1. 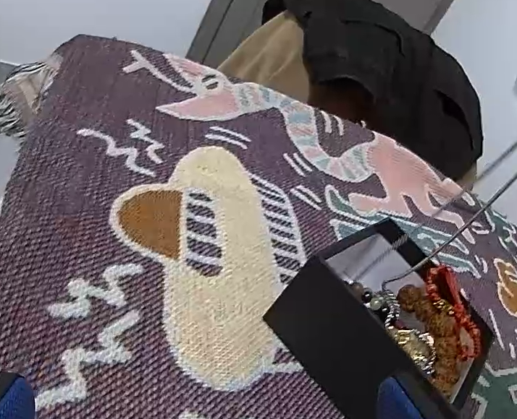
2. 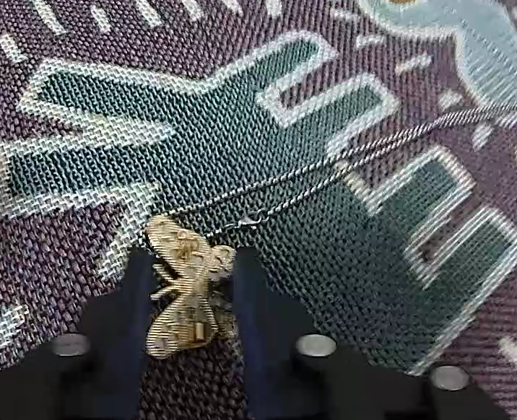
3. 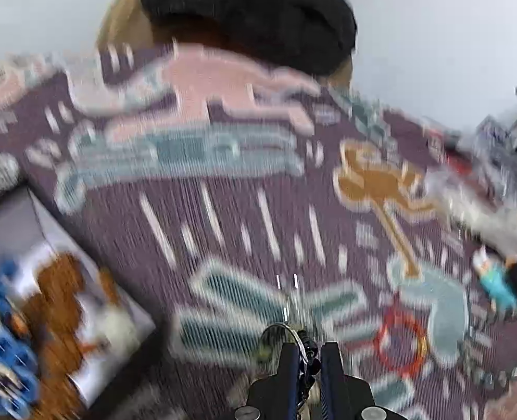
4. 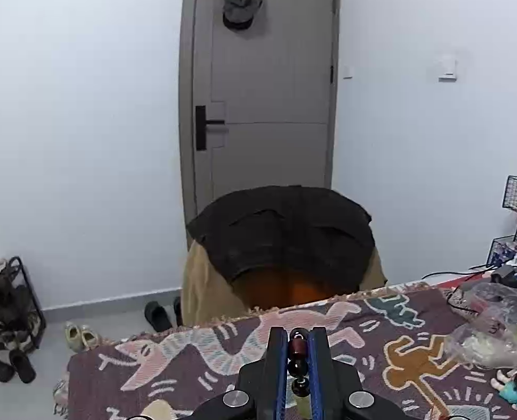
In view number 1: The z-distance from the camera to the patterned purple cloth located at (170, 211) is twelve inches.
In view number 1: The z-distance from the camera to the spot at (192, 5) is sixty-two inches.
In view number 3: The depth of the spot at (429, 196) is fourteen inches.
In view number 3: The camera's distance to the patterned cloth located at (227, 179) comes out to eleven inches.
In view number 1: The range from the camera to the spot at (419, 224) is nineteen inches.
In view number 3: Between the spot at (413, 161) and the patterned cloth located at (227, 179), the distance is twelve inches.
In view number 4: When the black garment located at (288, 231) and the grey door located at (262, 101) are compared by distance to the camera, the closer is the black garment.
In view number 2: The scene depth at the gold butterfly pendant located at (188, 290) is five inches.
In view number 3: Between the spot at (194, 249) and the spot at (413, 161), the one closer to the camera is the spot at (194, 249).
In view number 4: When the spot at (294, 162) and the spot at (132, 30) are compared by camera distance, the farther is the spot at (294, 162).
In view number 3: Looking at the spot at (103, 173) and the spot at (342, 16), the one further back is the spot at (342, 16).
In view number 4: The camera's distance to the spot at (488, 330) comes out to eighteen inches.
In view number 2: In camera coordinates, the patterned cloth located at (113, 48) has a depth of seven inches.
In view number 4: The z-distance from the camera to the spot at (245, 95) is sixty-five inches.
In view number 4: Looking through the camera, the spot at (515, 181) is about twenty-six inches away.
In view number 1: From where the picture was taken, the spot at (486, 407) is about twelve inches away.
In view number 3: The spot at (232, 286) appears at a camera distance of eight inches.
